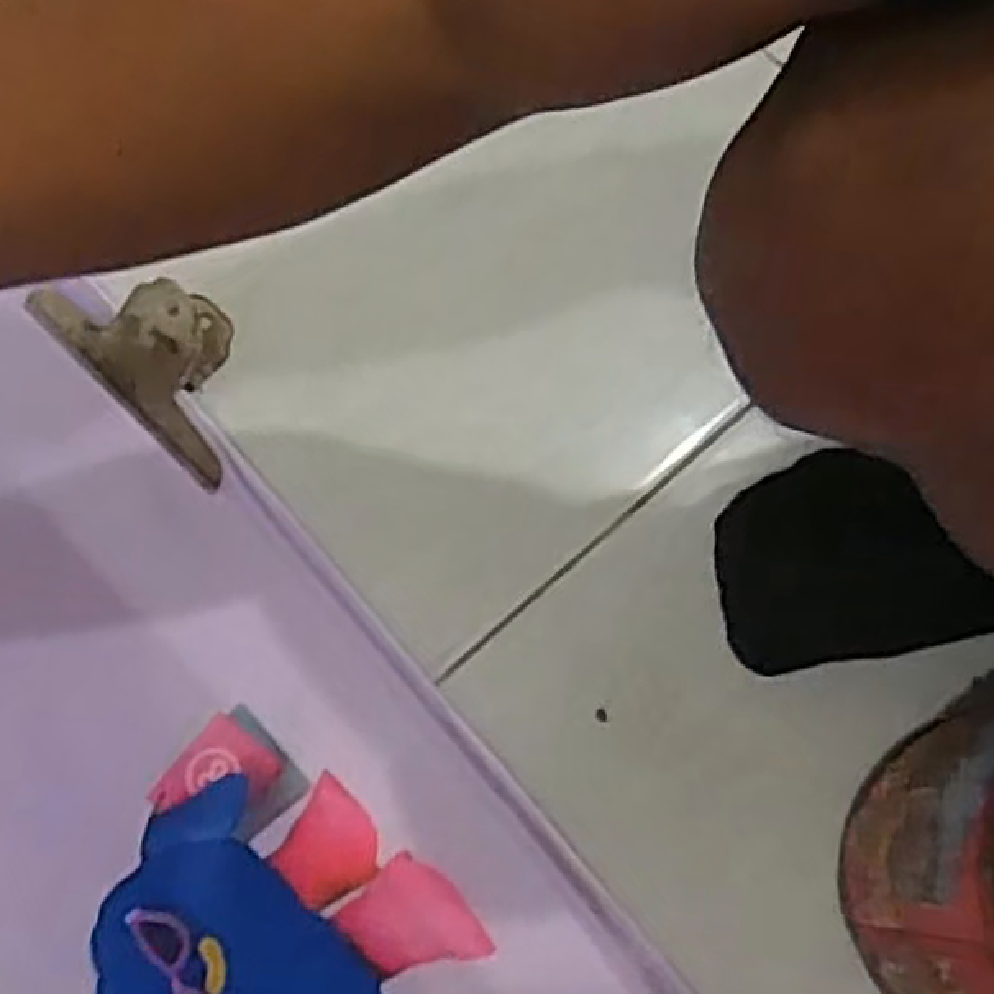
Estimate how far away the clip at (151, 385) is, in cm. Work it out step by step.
Edges: (34, 291), (223, 483)
Actual size ≈ 13.4 cm
Size in pixels = √((223 − 34)² + (483 − 291)²) = 269 px
Focal length ≈ 1180 px
Distance from the camera = focal length × actual size / size in pixels = 1180 × 13.4 / 269 = 58.8 cm
